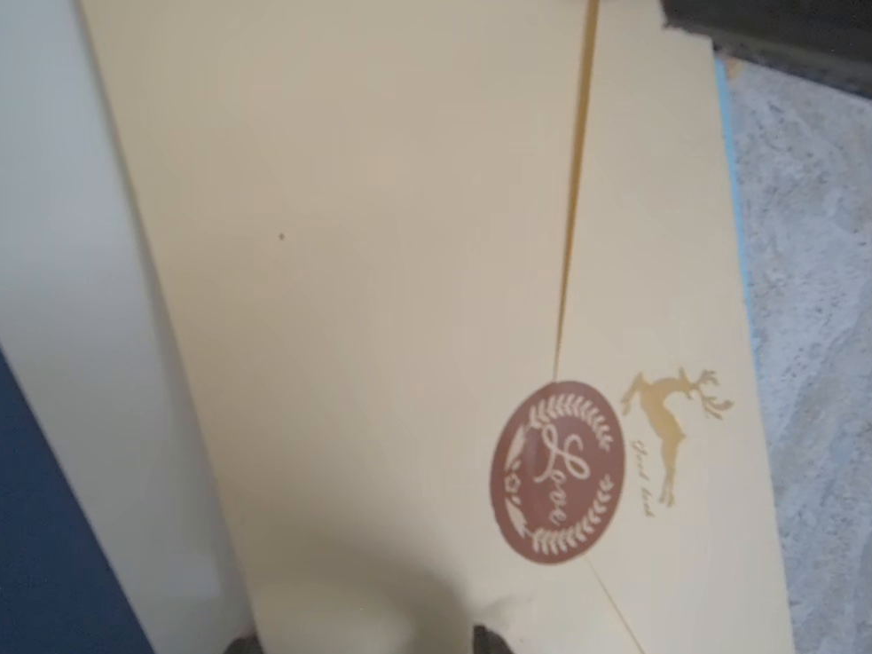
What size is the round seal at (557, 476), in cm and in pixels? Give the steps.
Real size ~ 3.2 cm
Opposite edges: (553, 563), (562, 381)
Size in pixels = sqrt((562 - 553)**2 + (563 - 381)**2) = 182 px
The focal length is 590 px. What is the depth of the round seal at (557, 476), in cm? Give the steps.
Distance from the camera = focal length * real size / size in pixels = 590 * 3.2 / 182 = 10.4 cm
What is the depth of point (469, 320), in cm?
9.9
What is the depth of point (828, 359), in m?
0.139
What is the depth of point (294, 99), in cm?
8.6
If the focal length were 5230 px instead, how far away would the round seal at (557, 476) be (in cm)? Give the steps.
Distance from the camera = focal length * real size / size in pixels = 5230 * 3.2 / 182 = 92.0 cm
